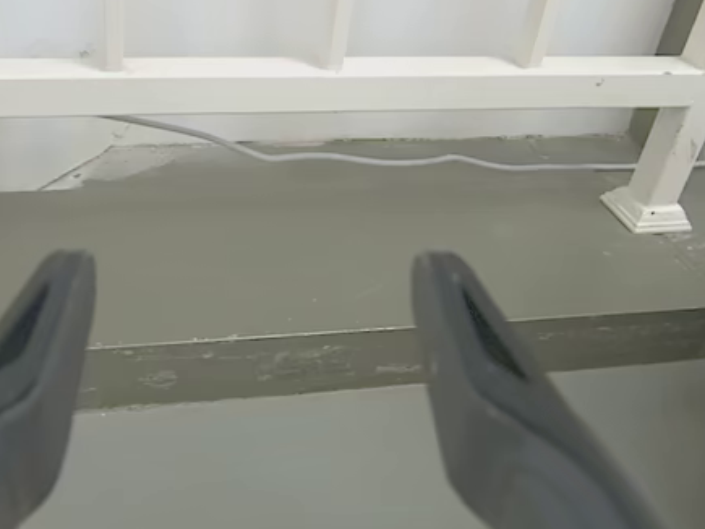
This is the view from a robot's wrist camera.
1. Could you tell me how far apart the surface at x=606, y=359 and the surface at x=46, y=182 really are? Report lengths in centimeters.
Around 62.3 cm.
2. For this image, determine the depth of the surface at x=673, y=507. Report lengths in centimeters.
Around 71.2 cm.
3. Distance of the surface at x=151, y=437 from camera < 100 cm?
Yes.
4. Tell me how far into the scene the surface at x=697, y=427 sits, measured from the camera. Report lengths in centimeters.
Around 79.4 cm.
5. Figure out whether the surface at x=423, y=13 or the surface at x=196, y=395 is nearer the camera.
The surface at x=196, y=395.
